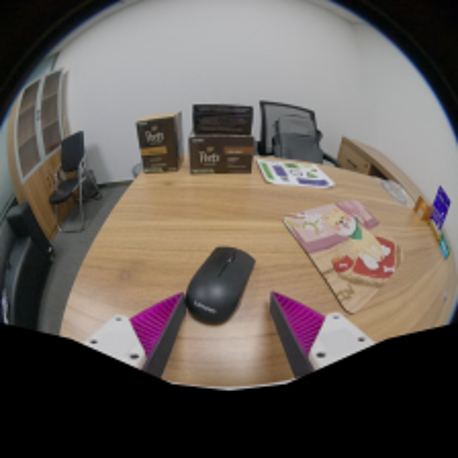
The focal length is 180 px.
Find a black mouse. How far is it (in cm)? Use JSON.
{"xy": [215, 291], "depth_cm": 17.5}
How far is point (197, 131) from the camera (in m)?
0.356
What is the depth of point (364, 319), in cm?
17.0
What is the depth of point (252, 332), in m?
0.176
